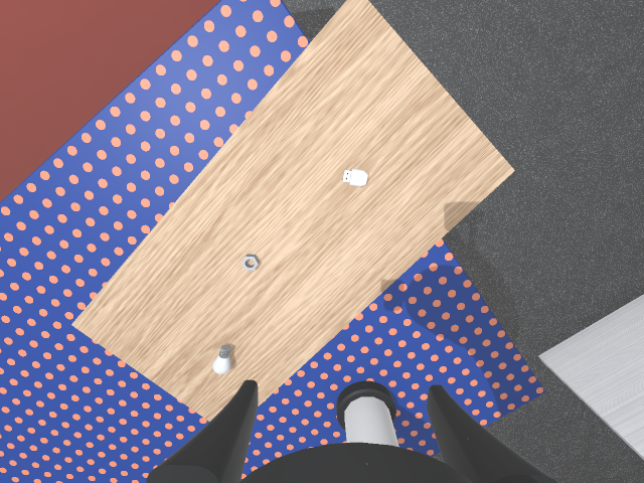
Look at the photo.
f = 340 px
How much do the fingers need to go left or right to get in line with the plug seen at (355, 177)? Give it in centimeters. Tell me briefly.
Should be 2.9 cm right.
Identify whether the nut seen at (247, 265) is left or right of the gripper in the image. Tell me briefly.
For the nut seen at (247, 265), it's left.
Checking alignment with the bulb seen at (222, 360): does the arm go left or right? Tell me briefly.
Left, as far as I can tell.
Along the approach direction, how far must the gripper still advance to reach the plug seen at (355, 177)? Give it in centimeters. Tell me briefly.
Estimated 29.5 cm.
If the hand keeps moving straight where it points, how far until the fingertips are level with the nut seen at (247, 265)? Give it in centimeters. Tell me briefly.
Roughly 29.8 cm ahead of the tips.
